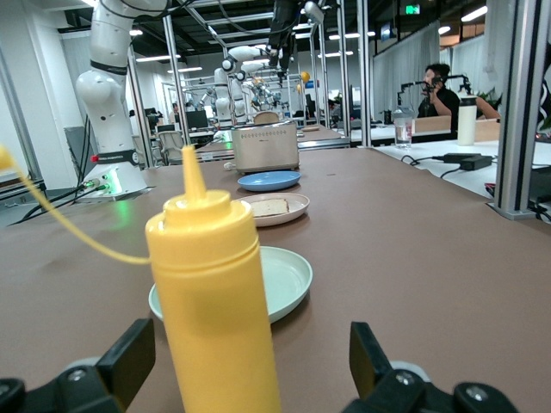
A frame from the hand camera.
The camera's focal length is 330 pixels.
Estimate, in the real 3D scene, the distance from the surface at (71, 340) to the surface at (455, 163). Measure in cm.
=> 114.9 cm
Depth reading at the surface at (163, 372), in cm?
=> The camera is 30.0 cm from the surface at (163, 372).
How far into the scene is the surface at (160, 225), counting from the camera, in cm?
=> The surface at (160, 225) sits about 17.7 cm away.
